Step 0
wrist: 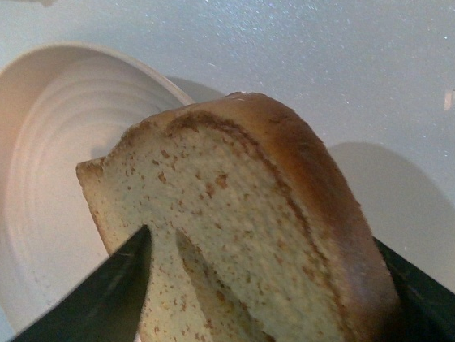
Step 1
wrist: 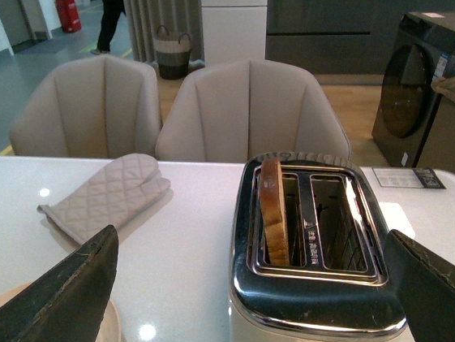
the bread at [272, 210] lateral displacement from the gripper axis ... Right by 0.037 m.
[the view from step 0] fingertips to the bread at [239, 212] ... Left by 0.004 m; up by 0.022 m; back by 0.015 m.
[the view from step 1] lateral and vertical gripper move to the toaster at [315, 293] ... Right by 0.065 m; down by 0.148 m.
